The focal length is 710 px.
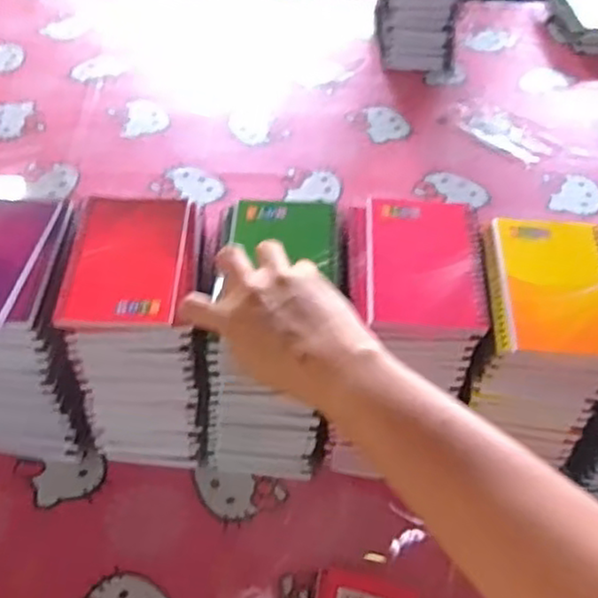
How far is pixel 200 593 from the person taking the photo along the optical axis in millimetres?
540

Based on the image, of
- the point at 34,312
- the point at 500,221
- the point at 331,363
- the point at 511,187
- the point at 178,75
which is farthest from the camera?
the point at 178,75

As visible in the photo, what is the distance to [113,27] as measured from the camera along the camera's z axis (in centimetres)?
111.8

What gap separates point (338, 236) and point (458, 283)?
0.326 feet

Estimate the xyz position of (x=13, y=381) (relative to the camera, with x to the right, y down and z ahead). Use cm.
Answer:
(-25.3, 7.3, 62.0)

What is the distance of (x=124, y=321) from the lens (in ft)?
1.636

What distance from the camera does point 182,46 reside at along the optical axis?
110.6 cm

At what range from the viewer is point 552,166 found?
2.987ft

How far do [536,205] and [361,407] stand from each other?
0.581m

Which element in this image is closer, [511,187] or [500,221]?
[500,221]

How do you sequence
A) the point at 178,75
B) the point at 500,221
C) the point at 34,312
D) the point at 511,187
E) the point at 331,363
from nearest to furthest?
the point at 331,363 < the point at 34,312 < the point at 500,221 < the point at 511,187 < the point at 178,75

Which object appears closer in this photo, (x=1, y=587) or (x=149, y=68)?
(x=1, y=587)

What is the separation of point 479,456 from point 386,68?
2.657 ft

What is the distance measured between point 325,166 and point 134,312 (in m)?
0.462

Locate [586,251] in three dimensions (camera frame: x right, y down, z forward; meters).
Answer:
(0.216, -0.035, 0.536)

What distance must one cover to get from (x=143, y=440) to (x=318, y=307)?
259 mm

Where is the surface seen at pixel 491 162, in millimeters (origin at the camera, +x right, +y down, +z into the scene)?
(245, -172, 918)

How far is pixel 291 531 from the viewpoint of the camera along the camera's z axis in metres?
0.572

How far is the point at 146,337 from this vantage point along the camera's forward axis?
1.659 ft

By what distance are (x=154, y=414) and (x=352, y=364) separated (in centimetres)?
24.3

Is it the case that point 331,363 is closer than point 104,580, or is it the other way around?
point 331,363

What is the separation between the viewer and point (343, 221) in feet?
1.835

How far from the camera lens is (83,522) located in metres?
0.580
